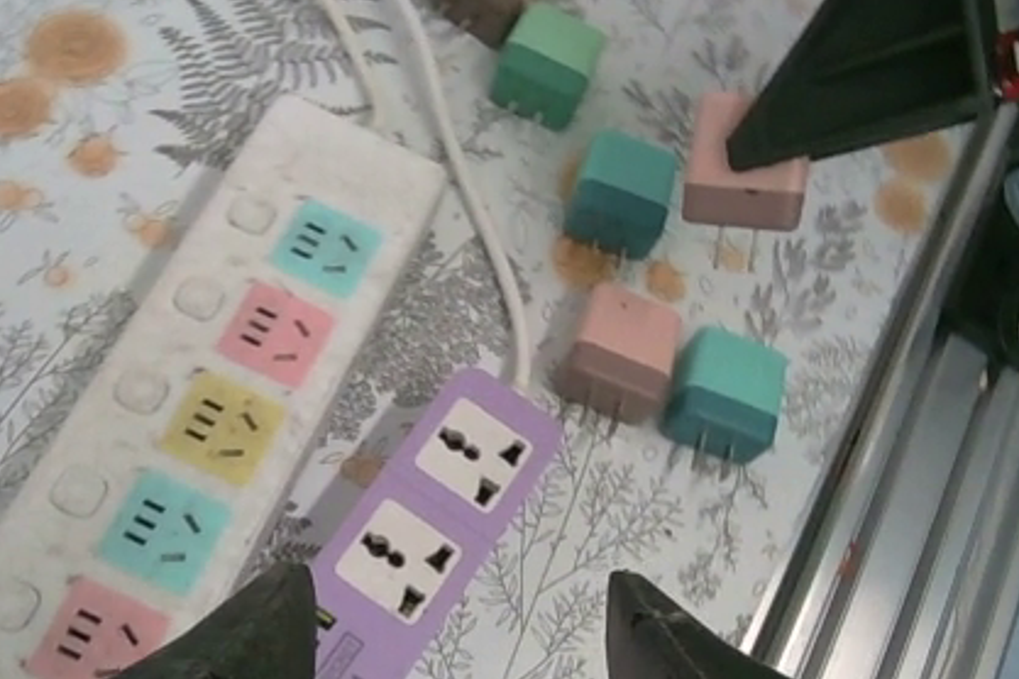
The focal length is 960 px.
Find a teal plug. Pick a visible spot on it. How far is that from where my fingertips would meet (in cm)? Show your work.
Where the fingertips would meet: pixel (458, 586), depth ≈ 14.9 cm
Teal plug: pixel (729, 384), depth ≈ 38.9 cm
Forward = object depth - fingertip depth = 38.9 - 14.9 = 24.0 cm
Right of the fingertips ≈ 11.2 cm
Down from the fingertips ≈ -5.2 cm
Total distance = √(forward² + right² + down²) = √(24.0² + 11.2² + (-5.2)²) = 27.0 cm
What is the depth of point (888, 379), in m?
0.439
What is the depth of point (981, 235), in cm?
47.0
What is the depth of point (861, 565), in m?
0.405
